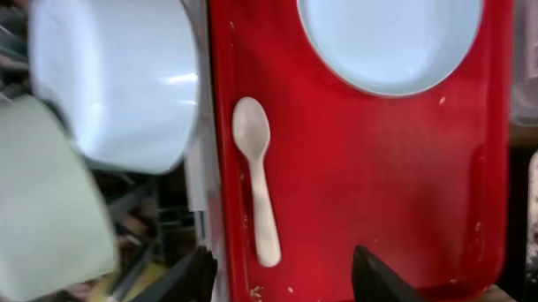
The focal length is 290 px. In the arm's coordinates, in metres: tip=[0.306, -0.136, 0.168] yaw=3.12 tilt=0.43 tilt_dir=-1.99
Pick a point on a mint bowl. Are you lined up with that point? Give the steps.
Mint bowl: at (49, 203)
Spot straight below the gripper: (250, 185)
Offset right in the image: about -0.104 m
Offset up in the image: about 0.009 m (measured parallel to the ground, though from here the point appears below the landing spot)
Image right, in the arm's axes = (cos(yaw), sin(yaw)) = (cos(3.12), sin(3.12)) = (-1.000, 0.022)
Image up, in the arm's axes = (-sin(yaw), cos(yaw)) = (-0.022, -1.000)
Move = offset right * image right + offset up * image up = -0.104 * (-1.000, 0.022) + 0.009 * (-0.022, -1.000) = (0.104, -0.011) m
Target = tip + move = (0.306, -0.136) + (0.104, -0.011) = (0.410, -0.147) m
Distance to move = sqrt(0.104^2 + (-0.011)^2) = 0.105 m
Lined up (within 0.02 m)? 0.105 >= 0.02, so no
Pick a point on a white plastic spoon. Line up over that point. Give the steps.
White plastic spoon: at (259, 191)
Spot straight below the gripper: (250, 185)
Offset right in the image: about 0.008 m
Offset up in the image: about -0.005 m
Image right, in the arm's axes = (cos(yaw), sin(yaw)) = (cos(3.12), sin(3.12)) = (-1.000, 0.022)
Image up, in the arm's axes = (-sin(yaw), cos(yaw)) = (-0.022, -1.000)
Move = offset right * image right + offset up * image up = 0.008 * (-1.000, 0.022) + (-0.005) * (-0.022, -1.000) = (-0.008, 0.005) m
Target = tip + move = (0.306, -0.136) + (-0.008, 0.005) = (0.298, -0.131) m
Distance to move = sqrt((-0.008)^2 + 0.005^2) = 0.009 m
Lined up to begin with (within 0.02 m)? 0.009 < 0.02, so yes
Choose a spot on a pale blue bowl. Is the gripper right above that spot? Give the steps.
Pale blue bowl: at (120, 79)
Spot straight below the gripper: (250, 185)
Offset right in the image: about -0.066 m
Offset up in the image: about 0.068 m
Image right, in the arm's axes = (cos(yaw), sin(yaw)) = (cos(3.12), sin(3.12)) = (-1.000, 0.022)
Image up, in the arm's axes = (-sin(yaw), cos(yaw)) = (-0.022, -1.000)
Move = offset right * image right + offset up * image up = -0.066 * (-1.000, 0.022) + 0.068 * (-0.022, -1.000) = (0.065, -0.069) m
Target = tip + move = (0.306, -0.136) + (0.065, -0.069) = (0.371, -0.205) m
Distance to move = sqrt(0.065^2 + (-0.069)^2) = 0.095 m
Lined up (within 0.02 m)? 0.095 >= 0.02, so no
